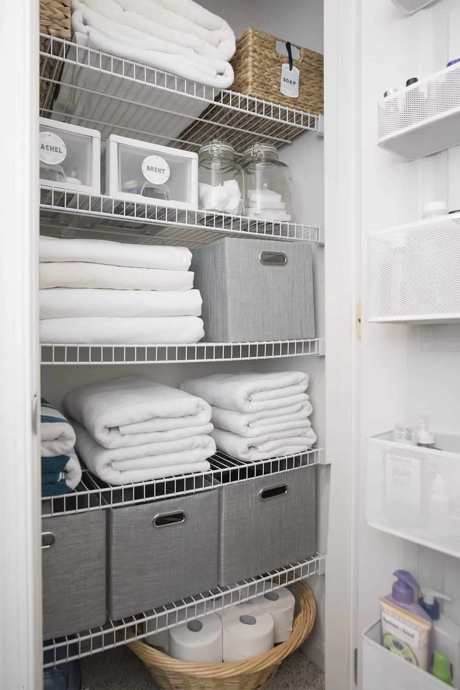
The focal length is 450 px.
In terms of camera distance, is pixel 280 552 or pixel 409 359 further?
pixel 280 552

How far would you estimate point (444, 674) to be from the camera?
2.52 ft

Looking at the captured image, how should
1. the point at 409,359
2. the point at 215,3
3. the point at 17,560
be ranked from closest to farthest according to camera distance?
the point at 17,560
the point at 409,359
the point at 215,3

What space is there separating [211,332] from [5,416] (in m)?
0.64

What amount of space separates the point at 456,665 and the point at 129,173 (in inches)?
46.6

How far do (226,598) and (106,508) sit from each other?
1.54ft

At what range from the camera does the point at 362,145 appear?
1.01 m

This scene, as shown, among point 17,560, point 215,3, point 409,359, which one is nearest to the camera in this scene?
point 17,560

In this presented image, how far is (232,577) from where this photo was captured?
1.16 meters

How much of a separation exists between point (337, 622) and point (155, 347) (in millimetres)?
831

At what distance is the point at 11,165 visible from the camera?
667mm

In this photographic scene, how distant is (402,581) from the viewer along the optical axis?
875mm

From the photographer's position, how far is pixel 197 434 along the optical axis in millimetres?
1150

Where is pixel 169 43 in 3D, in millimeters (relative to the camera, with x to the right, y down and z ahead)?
(-146, -723, 1090)

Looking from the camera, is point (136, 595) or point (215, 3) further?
point (215, 3)

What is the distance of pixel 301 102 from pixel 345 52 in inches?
11.0

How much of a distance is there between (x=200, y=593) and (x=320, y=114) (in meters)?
1.36

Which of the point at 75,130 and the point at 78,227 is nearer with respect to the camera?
the point at 75,130

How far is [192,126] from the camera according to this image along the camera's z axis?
4.42 feet

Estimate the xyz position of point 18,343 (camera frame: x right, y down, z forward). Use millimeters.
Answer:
(-313, -3, 673)

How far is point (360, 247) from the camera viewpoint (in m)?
1.03

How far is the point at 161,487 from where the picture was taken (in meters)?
1.14

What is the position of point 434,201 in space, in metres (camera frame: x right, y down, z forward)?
(0.39, -0.28, 0.87)
